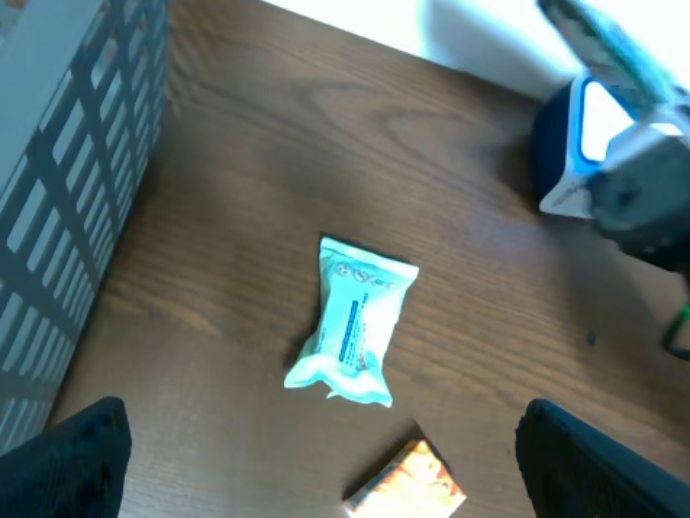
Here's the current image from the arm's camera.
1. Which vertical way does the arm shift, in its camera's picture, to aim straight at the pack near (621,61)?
Move up in the image.
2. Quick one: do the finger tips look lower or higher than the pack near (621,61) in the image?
The finger tips are lower in the image.
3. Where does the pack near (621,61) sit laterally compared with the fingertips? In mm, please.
Should be 179 mm right.
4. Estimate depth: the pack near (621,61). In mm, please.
Somewhere near 278 mm.
